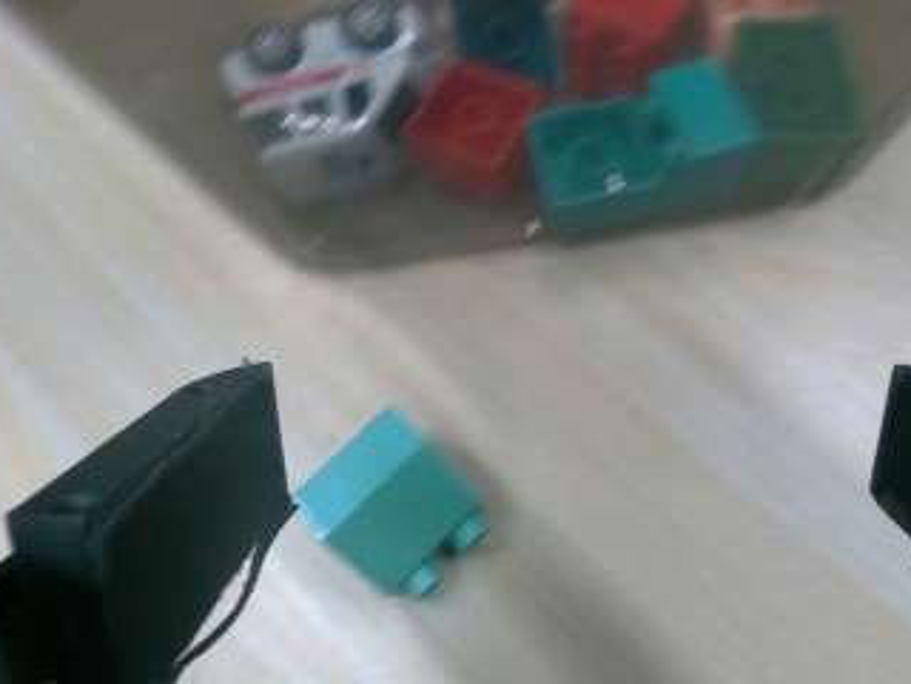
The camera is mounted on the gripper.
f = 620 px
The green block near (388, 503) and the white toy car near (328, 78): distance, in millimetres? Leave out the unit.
116

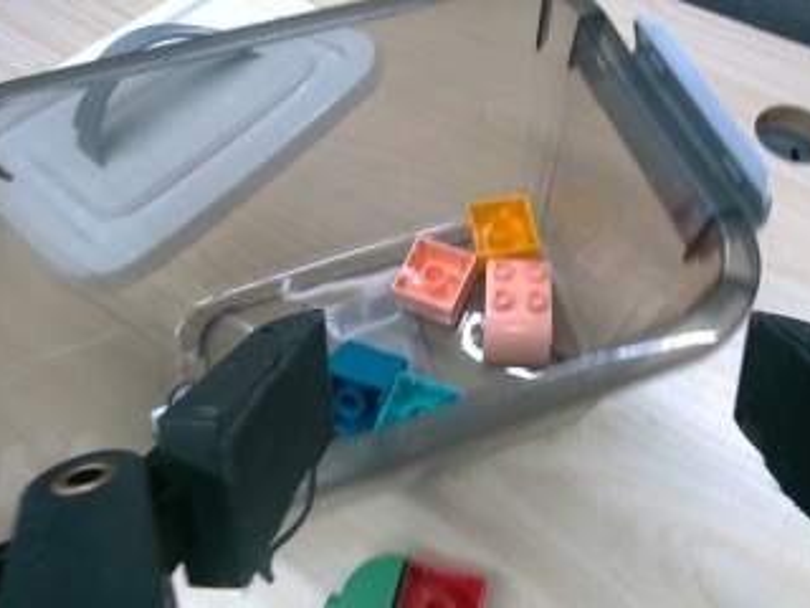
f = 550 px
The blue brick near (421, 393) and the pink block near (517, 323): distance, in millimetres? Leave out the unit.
55

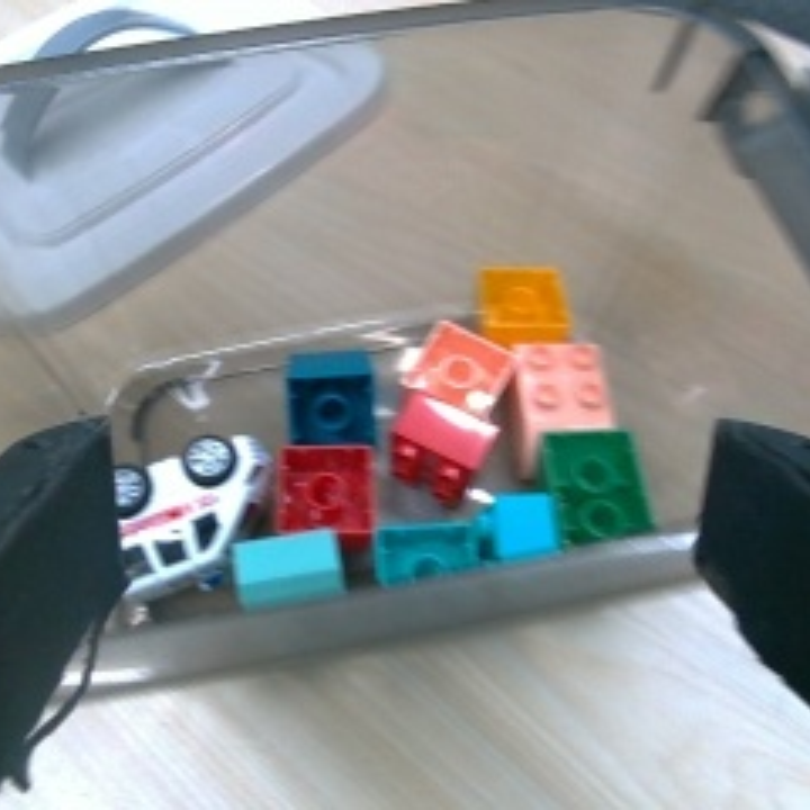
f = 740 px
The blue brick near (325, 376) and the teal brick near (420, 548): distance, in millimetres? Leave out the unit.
68

